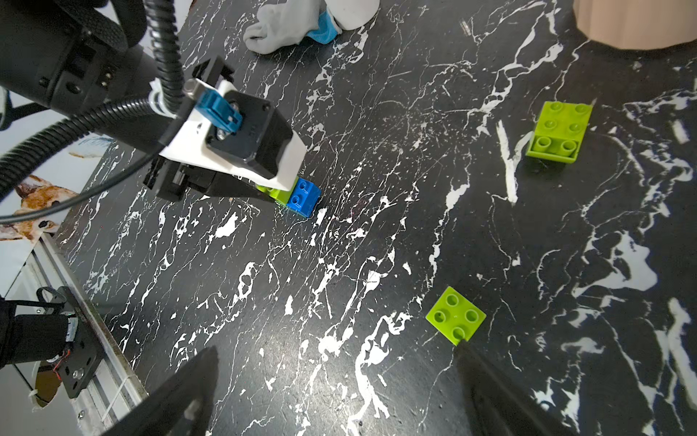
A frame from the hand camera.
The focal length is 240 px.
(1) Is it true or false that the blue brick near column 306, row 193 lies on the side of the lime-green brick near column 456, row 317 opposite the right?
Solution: True.
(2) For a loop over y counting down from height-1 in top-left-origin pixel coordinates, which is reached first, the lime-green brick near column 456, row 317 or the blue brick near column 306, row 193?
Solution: The lime-green brick.
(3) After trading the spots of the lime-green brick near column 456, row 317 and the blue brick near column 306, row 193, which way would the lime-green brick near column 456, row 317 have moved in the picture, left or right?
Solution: Left.
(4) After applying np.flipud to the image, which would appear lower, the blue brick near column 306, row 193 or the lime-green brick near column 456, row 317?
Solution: The blue brick.
